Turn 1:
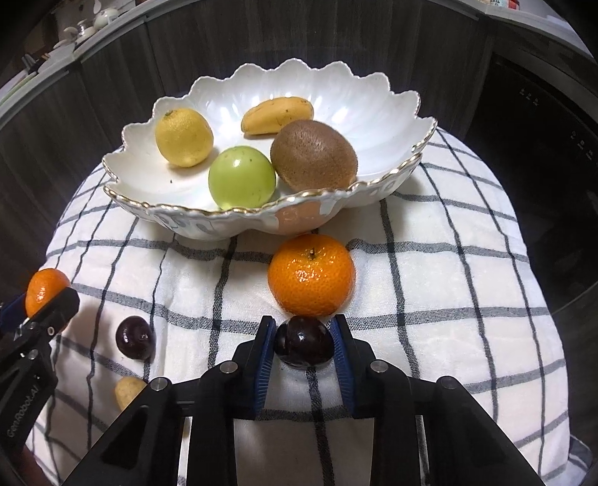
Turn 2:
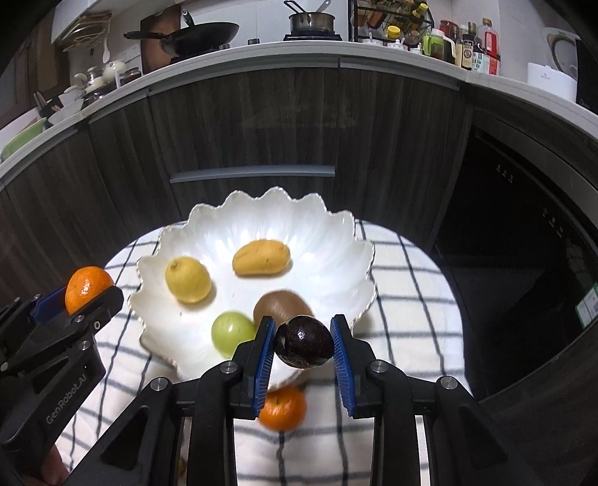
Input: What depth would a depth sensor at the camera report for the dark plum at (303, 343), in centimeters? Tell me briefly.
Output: It's roughly 9.8 cm from the lens.
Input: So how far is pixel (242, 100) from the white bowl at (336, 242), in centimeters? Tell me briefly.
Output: It's about 53.9 cm.
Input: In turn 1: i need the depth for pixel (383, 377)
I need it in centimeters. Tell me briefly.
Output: The camera is 6.4 cm from pixel (383, 377).
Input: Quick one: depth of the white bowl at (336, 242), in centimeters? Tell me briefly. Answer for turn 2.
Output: It's 30.6 cm away.
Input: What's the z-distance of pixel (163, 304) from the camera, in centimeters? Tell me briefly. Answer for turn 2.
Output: The camera is 25.4 cm from pixel (163, 304).
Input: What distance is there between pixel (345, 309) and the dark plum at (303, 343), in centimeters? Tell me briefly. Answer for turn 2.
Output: Roughly 15.0 cm.
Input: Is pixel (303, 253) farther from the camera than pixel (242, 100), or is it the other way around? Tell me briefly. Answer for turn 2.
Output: Pixel (242, 100) is further.
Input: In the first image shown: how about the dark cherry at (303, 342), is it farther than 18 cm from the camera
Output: no
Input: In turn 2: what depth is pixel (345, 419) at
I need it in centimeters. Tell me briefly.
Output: Depth: 17.8 cm.
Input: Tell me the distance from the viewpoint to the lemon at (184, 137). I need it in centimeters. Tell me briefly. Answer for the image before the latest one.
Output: Around 17.6 cm.
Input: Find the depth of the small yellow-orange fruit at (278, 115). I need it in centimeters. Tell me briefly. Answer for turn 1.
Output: Depth: 21.3 cm.
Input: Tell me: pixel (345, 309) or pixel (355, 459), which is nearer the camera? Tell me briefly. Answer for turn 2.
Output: Pixel (355, 459) is the nearer one.
